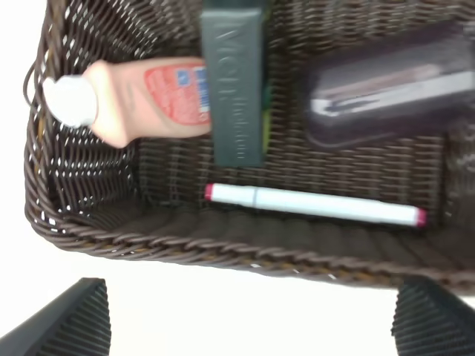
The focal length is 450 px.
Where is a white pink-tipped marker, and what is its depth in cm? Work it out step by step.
Position in the image: (312, 205)
Edges: (206, 191), (426, 218)
Size in pixels = sqrt((426 - 206)**2 + (218 - 191)**2) = 222 px
Real size ~ 15.8 cm
Distance from the camera = focal length * real size / size in pixels = 450 * 15.8 / 222 = 32.0 cm
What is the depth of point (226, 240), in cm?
26.2
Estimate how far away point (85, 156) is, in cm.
30.5
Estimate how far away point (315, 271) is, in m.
0.243
